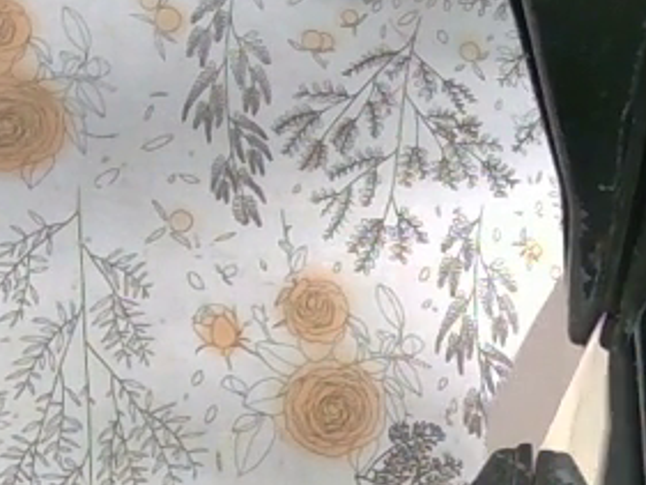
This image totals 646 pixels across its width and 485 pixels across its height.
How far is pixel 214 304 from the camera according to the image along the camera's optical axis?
1.372 feet

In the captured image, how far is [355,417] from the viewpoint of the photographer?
0.41 m

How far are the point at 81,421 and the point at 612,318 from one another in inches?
10.93

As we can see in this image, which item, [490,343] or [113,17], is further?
[113,17]

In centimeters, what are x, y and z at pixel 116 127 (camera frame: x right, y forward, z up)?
(-8.1, 43.8, 4.5)

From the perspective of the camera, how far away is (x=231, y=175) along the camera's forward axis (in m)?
0.43

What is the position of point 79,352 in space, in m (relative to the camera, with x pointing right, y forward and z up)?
(-0.092, 0.411, -0.044)

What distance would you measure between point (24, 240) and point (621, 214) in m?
0.32

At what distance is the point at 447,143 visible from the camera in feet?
1.45

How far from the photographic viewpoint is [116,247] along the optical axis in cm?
42.4

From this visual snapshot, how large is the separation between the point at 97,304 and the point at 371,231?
112mm

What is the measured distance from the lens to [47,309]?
0.42 m

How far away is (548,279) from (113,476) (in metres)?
0.19

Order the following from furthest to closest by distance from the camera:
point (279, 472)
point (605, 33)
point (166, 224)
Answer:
point (166, 224) > point (279, 472) > point (605, 33)

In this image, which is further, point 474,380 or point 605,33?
point 474,380

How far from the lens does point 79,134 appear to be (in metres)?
0.44

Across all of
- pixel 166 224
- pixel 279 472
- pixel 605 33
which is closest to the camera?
pixel 605 33

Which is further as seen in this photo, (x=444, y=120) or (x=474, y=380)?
(x=444, y=120)

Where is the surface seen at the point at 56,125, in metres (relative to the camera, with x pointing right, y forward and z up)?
(-0.103, 0.438, 0.045)

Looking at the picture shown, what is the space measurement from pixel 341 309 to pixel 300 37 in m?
0.12

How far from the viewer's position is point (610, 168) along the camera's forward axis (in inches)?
5.67

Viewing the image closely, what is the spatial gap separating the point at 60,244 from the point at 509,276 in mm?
181

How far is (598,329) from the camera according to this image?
0.17 metres
